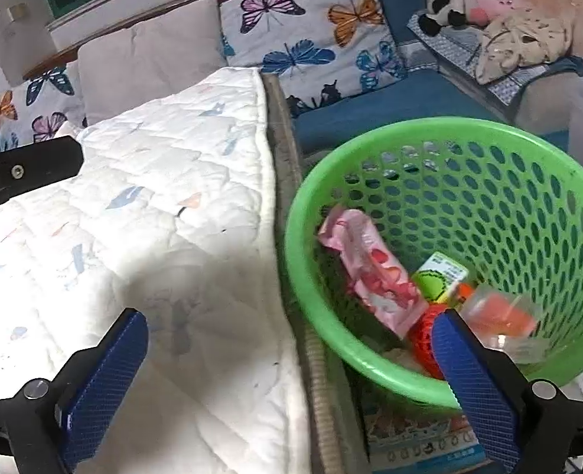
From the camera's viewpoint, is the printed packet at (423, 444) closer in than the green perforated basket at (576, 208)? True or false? false
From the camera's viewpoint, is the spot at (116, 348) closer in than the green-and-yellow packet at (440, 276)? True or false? true
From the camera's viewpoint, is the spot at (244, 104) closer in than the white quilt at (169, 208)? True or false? false
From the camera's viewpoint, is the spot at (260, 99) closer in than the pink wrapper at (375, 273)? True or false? false
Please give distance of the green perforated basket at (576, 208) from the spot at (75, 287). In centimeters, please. The distance is about 45.3 centimeters.
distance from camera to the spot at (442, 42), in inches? Its depth is about 39.6 inches.
